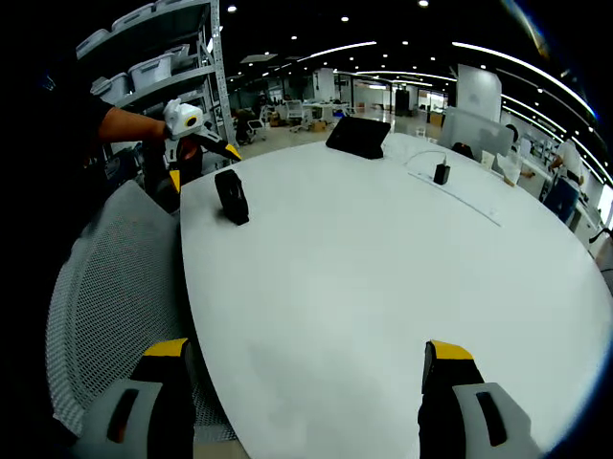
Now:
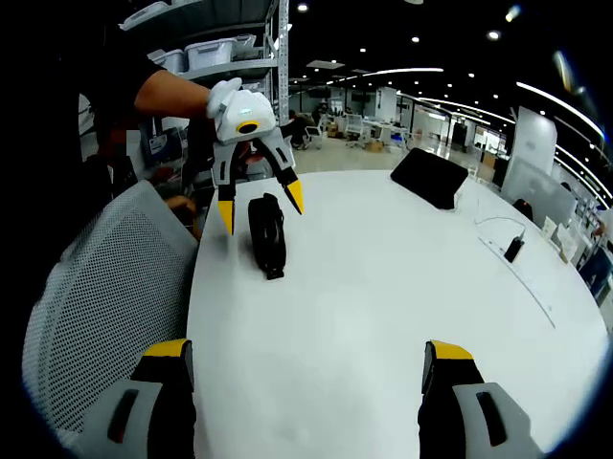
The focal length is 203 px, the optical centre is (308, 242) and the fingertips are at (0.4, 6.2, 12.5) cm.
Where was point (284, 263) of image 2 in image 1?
[247, 212]
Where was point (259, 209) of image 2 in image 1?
[222, 179]
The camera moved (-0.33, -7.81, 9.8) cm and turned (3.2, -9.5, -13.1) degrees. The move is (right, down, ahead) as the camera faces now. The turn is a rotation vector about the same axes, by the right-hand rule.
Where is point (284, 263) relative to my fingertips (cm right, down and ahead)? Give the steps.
Match in image 1: (247, 212)
Lens distortion: small
Without the rotation = (247, 212) rotated by (-3.2, 9.5, 13.1) degrees = (289, 215)
Disparity in y = 215 - 263 = -48 px
Pixels from centre = 215 - 242 = -27 px
Depth = (focal length * move down - pixels from centre * move ahead) / disparity = (203 * (-7.81) - (-27) * 9.8) / (-48) = (-1585.43 - (-264.6)) / (-48) = -1320.83 / (-48) = 27.5 cm
Right of the camera = (x - centre x) * depth / focal length = (284 - 308) * 27.5 / 203 = -3.3 cm
Down from the camera = (y - centre y) * depth / focal length = (263 - 242) * 27.5 / 203 = 2.8 cm
From the fingertips = (right, down, depth) - fingertips = (-3.3, 2.8, 27.5) - (0.4, 6.2, 12.5) = (-3.7, -3.4, 15.0) cm
Would the fingertips close on that exact spot? no
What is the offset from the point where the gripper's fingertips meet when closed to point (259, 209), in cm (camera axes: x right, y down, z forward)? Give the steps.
Match in image 1: (222, 179)
Lens distortion: too large to triangulate
Estimated depth ≈ 27.7 cm
Right of the camera ≈ -7.0 cm
Down from the camera ≈ -4.6 cm
From the fingertips = (right, down, depth) - fingertips = (-7.0, -4.6, 27.7) - (0.4, 6.2, 12.5) = (-7.4, -10.8, 15.2) cm
Would the fingertips close on that exact spot? no
